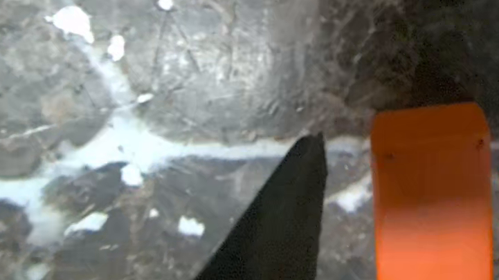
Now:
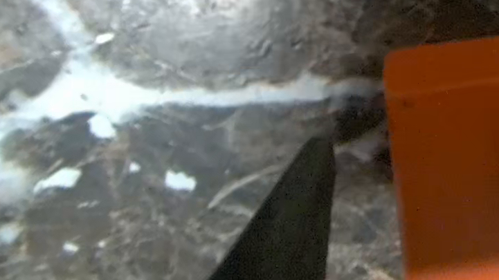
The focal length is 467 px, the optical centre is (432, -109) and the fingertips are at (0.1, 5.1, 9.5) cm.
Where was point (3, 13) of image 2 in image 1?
[67, 75]
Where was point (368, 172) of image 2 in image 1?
[351, 223]
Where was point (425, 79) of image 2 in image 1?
[403, 135]
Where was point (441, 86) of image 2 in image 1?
[415, 141]
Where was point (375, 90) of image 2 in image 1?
[360, 148]
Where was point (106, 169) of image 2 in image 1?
[130, 214]
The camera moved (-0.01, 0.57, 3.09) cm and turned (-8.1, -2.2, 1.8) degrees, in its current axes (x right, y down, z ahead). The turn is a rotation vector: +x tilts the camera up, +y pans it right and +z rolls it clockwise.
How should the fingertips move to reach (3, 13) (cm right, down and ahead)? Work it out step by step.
Same point in image 1: (67, 75)
Lens distortion: small
With the camera's turn undone = (67, 75) rotated by (8.1, 2.2, -1.8) degrees = (115, 9)
Shift in x = 115 − 3 = 112 px
Pixels from centre = 115 − 432 = -317 px
Depth = (focal length × move right − pixels from centre × move ahead) / shift = (467 × (-0.01) − (-317) × 3.09) / 112 = (-4.67 − (-979.53)) / 112 = 974.86 / 112 = 8.7 cm
Right of the camera ≈ -8.0 cm
Down from the camera ≈ 2.1 cm
Offset = (right, down, depth) − fingertips = (-8.0, 2.1, 8.7) − (0.1, 5.1, 9.5) = (-8.1, -3.0, -0.8) cm
Between the fingers? no
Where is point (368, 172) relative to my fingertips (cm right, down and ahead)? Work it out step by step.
Same point in image 1: (351, 223)
Lens distortion: small, but non-square pixels can throw off triangulation
Estimated depth ≈ 10.7 cm
Right of the camera ≈ -1.5 cm
Down from the camera ≈ 6.0 cm
Offset = (right, down, depth) − fingertips = (-1.5, 6.0, 10.7) − (0.1, 5.1, 9.5) = (-1.6, 0.9, 1.2) cm
Between the fingers? maybe
